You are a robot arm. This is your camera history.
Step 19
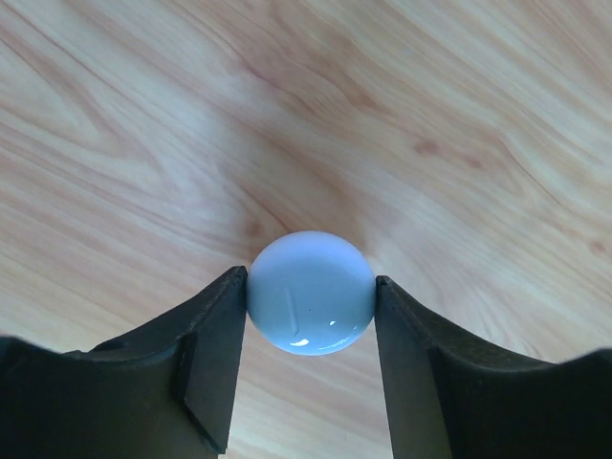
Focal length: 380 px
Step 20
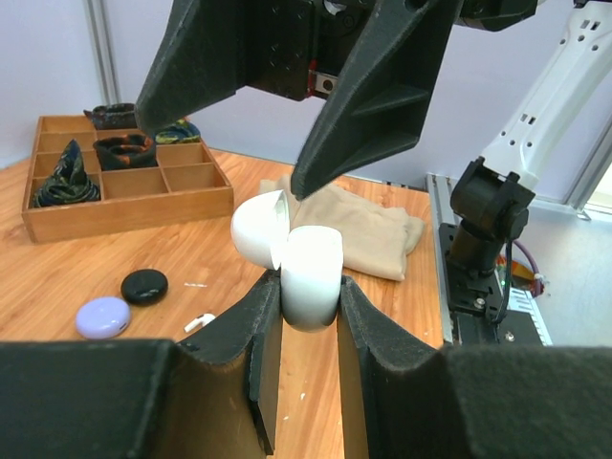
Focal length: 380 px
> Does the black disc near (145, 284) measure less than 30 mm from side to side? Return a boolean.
False
